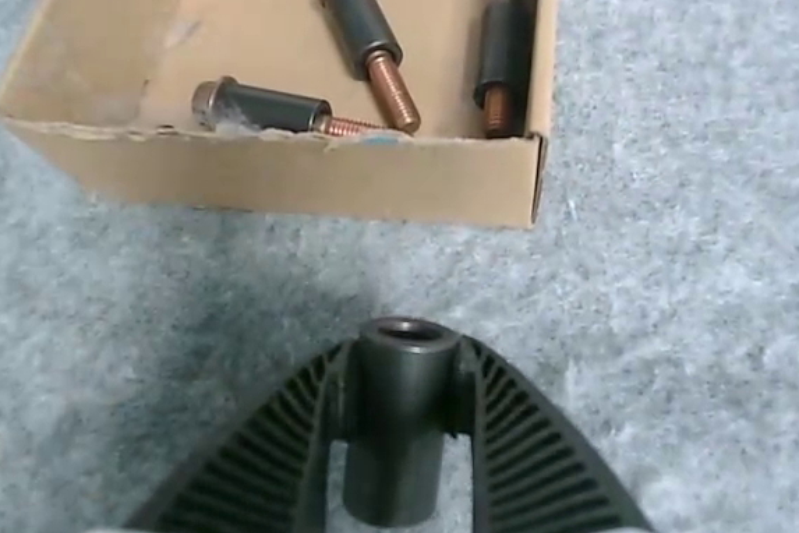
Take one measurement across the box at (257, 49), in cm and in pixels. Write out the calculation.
True span ≈ 14.7 cm
Opposite edges: (25, 37), (552, 65)
Span in the image = √((552 - 25)² + (65 - 37)²) = 528 px
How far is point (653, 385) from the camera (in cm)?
17.2
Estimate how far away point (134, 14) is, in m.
0.216
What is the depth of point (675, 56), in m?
0.221
